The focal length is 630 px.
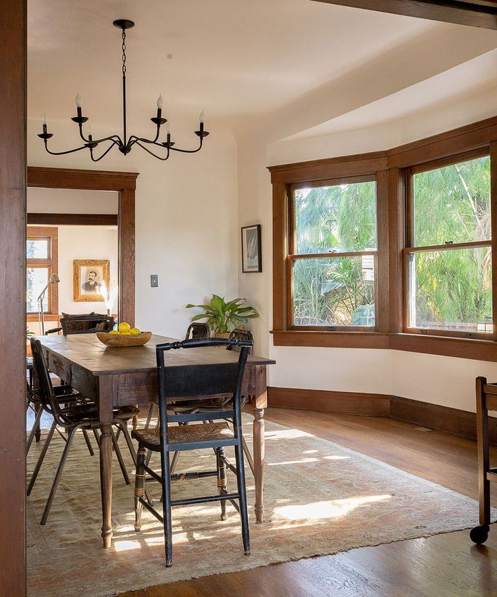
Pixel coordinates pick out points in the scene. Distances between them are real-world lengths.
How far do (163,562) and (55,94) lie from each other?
13.4ft

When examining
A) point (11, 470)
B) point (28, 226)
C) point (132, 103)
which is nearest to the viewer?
point (11, 470)

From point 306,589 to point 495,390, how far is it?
1.13 metres

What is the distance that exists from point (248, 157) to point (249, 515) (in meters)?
4.21

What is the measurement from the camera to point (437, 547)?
2732 mm

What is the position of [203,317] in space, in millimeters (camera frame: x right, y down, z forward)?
(-458, 193, 6457)

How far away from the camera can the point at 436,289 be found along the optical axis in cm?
514

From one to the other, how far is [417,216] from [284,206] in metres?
1.33

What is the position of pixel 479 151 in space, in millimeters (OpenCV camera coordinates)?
(1707, -1086, 4672)

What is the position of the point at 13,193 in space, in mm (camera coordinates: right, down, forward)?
(-669, -300, 1801)

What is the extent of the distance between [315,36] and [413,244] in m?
2.01

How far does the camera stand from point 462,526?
2969 millimetres

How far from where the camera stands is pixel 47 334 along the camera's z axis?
7.03 m

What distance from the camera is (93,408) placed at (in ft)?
11.2

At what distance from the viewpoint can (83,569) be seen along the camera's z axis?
255cm

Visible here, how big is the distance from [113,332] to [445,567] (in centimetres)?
224

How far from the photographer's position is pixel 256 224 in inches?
251

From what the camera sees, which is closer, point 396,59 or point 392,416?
point 396,59

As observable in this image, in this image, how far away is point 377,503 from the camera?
3297 millimetres

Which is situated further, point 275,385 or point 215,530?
point 275,385

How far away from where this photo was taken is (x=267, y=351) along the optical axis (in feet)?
20.3

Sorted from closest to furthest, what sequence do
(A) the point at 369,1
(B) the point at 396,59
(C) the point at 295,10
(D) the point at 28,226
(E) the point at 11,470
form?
1. (E) the point at 11,470
2. (A) the point at 369,1
3. (C) the point at 295,10
4. (B) the point at 396,59
5. (D) the point at 28,226

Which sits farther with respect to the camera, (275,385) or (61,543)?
(275,385)
